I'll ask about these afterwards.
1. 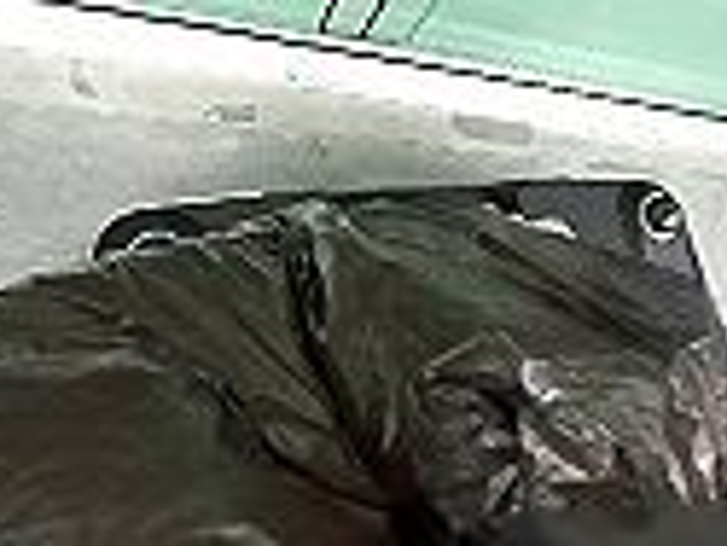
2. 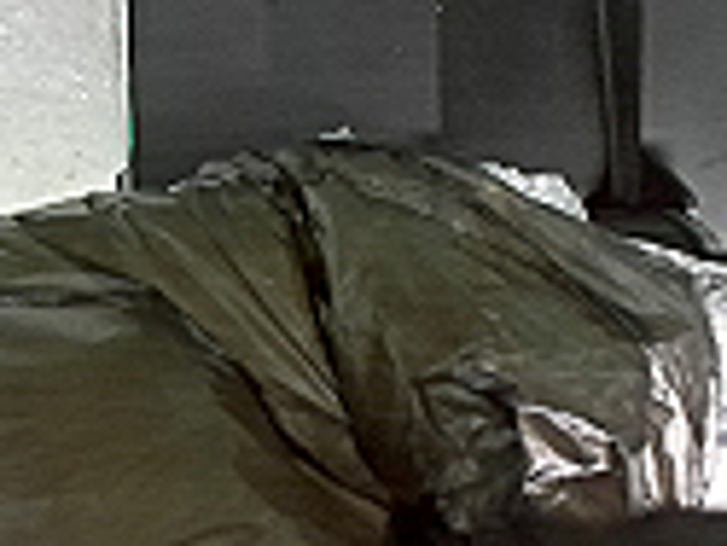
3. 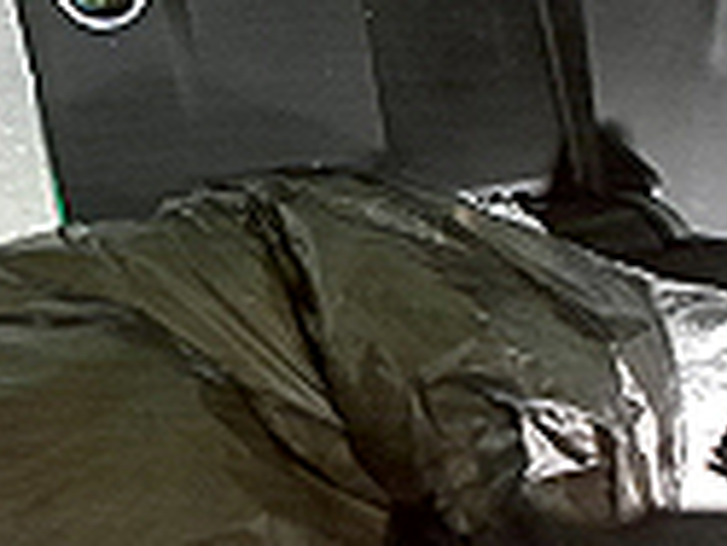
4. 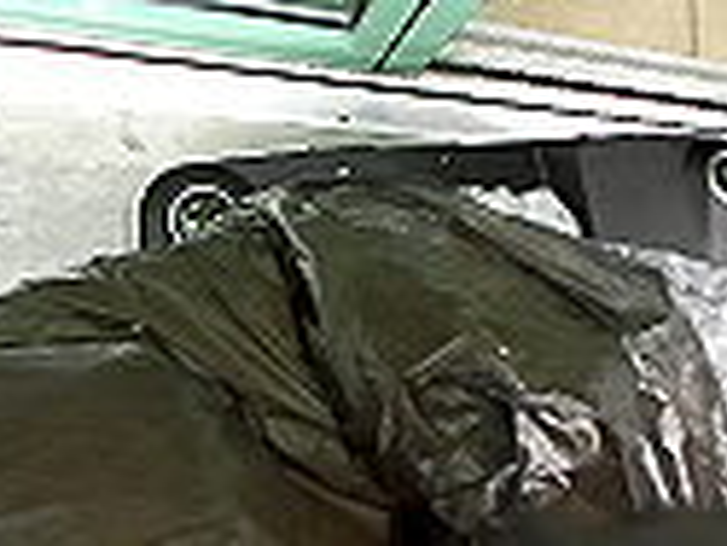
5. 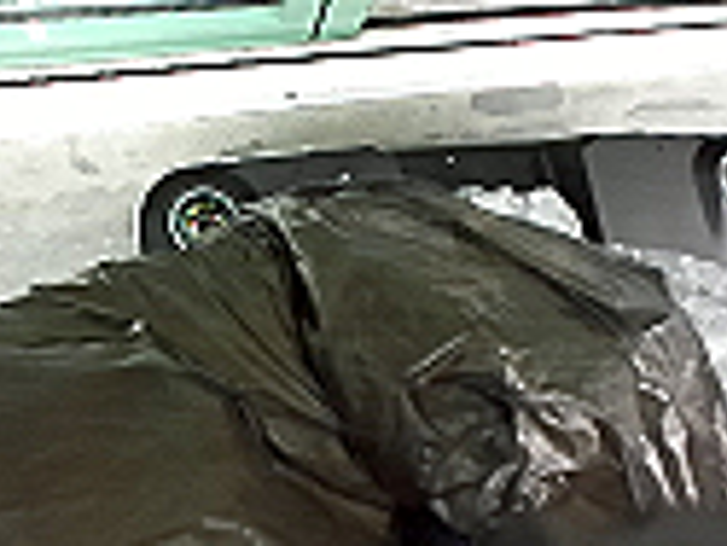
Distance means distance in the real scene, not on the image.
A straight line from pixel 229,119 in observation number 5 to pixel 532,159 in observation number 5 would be 422 millimeters long.
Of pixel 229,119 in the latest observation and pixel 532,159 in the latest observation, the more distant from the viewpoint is pixel 229,119 in the latest observation.
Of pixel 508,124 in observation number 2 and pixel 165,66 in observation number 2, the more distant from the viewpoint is pixel 508,124 in observation number 2.
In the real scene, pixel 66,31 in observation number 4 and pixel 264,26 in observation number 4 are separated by 250 millimeters, point to point.
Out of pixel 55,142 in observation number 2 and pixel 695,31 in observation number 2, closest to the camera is pixel 695,31 in observation number 2.
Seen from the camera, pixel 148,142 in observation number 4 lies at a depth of 699 millimeters.
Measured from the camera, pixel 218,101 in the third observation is 367 millimeters away.
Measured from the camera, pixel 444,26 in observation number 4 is 652 millimeters away.
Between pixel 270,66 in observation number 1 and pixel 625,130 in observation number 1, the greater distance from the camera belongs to pixel 625,130 in observation number 1.
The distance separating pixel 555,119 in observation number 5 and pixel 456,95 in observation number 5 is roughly 173 millimeters.
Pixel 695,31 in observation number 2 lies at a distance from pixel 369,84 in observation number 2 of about 307 millimeters.
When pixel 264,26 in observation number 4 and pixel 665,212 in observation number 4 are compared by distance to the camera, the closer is pixel 665,212 in observation number 4.
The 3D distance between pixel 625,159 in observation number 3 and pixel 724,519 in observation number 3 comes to 413 millimeters.
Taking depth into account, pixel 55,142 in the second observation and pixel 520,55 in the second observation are 516 millimeters apart.
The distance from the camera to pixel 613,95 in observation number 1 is 986 millimeters.
